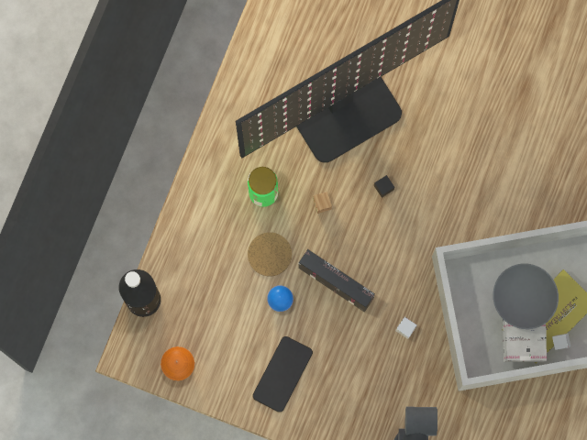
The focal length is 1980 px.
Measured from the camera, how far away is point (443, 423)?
4.284m

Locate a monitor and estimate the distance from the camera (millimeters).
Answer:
(347, 92), 4232 millimeters

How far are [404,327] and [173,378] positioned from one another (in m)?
0.508

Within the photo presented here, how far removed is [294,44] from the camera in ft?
14.557

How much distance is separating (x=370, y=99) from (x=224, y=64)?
335mm

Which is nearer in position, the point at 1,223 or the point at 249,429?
the point at 249,429

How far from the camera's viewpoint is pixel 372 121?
14.418 ft

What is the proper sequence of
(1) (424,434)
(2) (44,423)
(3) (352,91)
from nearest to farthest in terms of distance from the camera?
1. (1) (424,434)
2. (3) (352,91)
3. (2) (44,423)

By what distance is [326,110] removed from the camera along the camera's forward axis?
4399 mm

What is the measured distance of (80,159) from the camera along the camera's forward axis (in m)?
4.717

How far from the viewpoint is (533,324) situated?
4224mm

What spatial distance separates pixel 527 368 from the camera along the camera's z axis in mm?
4185

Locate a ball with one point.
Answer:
(280, 298)

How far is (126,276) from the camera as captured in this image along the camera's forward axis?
403.8 cm

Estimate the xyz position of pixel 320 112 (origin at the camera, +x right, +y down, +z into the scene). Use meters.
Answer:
(0.058, -0.232, 4.271)

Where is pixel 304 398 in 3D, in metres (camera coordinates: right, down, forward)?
(0.023, 0.386, 4.294)

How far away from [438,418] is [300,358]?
1.068 ft

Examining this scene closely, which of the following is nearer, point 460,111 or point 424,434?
point 424,434

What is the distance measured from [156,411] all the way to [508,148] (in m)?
1.314
